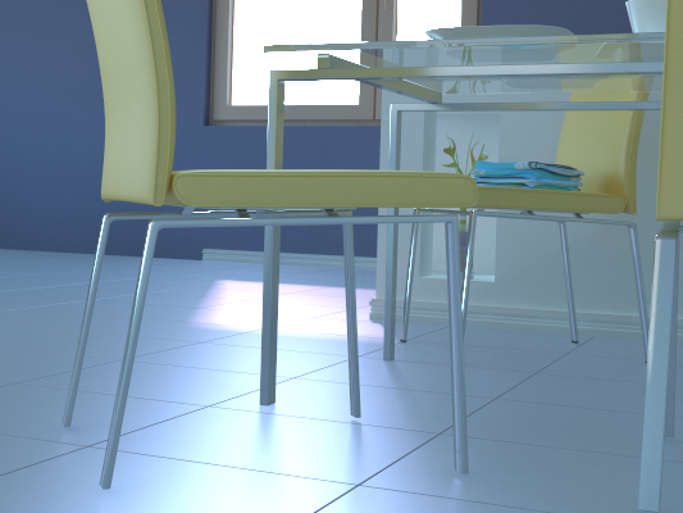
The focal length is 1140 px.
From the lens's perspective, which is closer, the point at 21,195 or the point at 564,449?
the point at 564,449

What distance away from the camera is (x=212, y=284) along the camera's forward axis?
4.42m

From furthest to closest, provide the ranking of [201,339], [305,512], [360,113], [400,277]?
[360,113] → [400,277] → [201,339] → [305,512]

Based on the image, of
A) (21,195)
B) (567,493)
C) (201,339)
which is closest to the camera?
(567,493)

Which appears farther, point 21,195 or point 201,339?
point 21,195

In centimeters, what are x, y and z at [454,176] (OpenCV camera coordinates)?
(14, -10, 142)

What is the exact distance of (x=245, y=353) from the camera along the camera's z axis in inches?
98.5

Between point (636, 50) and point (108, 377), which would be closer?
point (636, 50)

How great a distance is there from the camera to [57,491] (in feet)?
4.24

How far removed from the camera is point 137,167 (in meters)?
1.34

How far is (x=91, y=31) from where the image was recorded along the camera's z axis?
20.3 ft

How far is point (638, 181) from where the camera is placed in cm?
305

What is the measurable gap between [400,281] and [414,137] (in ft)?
1.36

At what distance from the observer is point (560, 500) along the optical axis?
53.7 inches

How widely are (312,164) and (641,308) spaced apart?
3323 mm

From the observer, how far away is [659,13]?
5.93 ft

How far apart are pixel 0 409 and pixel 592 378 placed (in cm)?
118

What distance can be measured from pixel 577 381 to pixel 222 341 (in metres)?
0.84

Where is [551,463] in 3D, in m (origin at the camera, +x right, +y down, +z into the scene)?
(0.28, 0.28, 1.56)

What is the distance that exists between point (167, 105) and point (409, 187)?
32 cm

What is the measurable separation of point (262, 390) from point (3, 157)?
195 inches

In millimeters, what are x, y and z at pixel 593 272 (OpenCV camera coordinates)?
(670, 41, 3096)

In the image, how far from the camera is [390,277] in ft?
8.09
